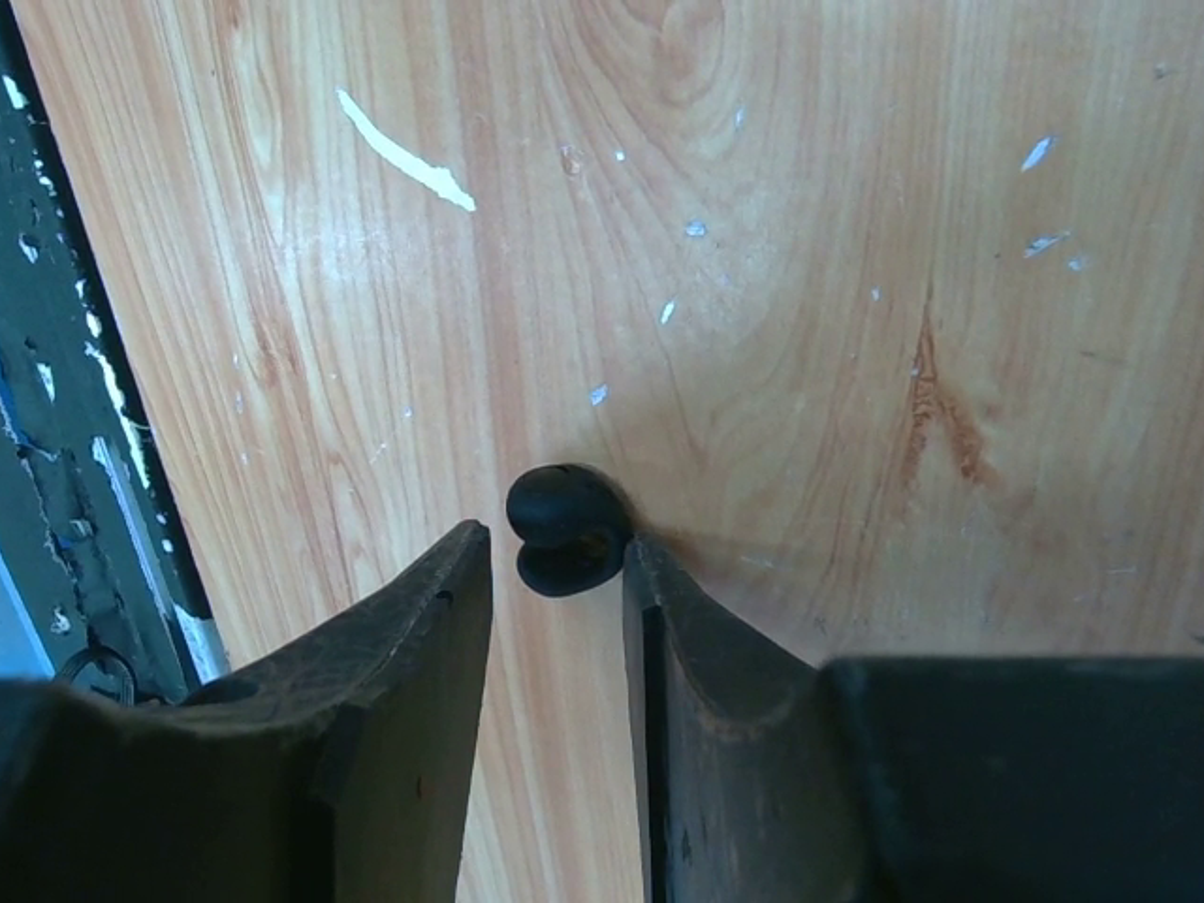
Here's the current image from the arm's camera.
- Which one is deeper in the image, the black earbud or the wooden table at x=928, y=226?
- The black earbud is the farther one.
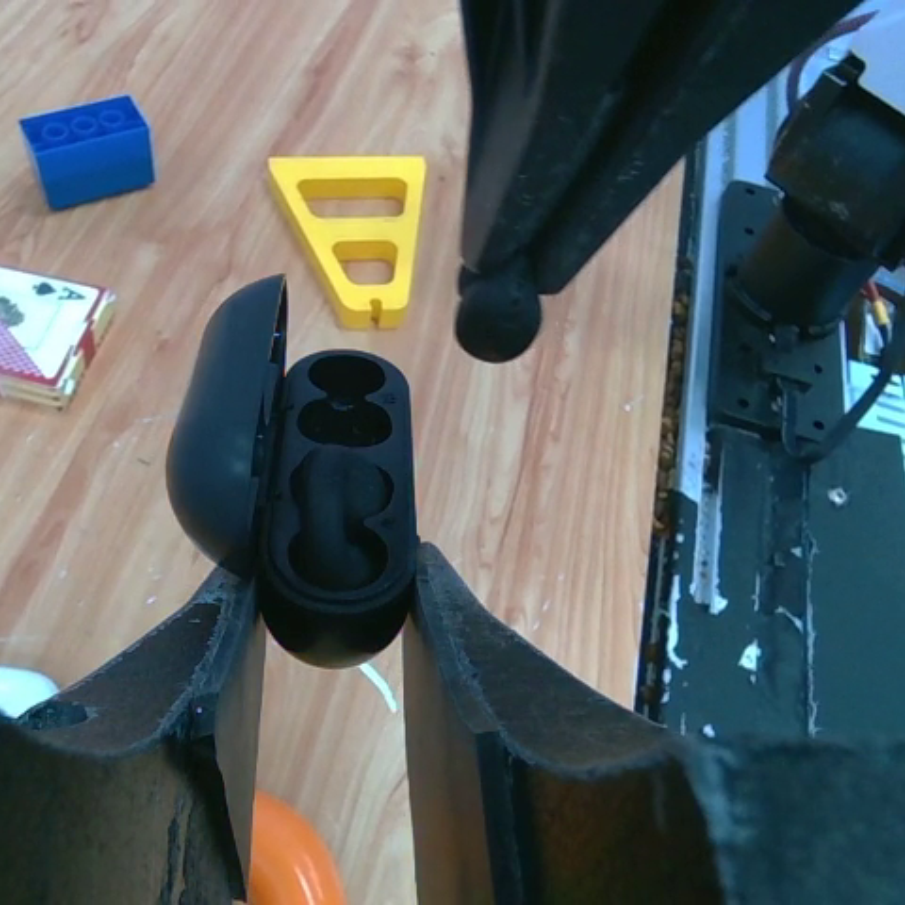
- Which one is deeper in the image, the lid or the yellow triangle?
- The yellow triangle is the farther one.
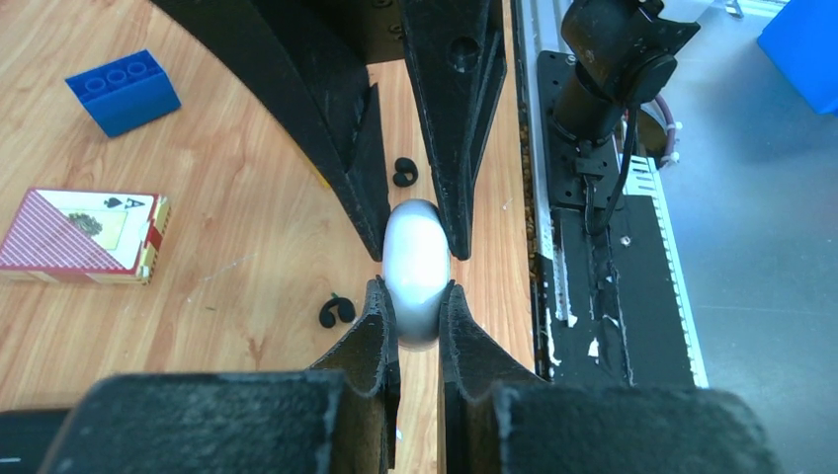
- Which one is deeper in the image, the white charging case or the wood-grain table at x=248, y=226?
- The wood-grain table is the farther one.
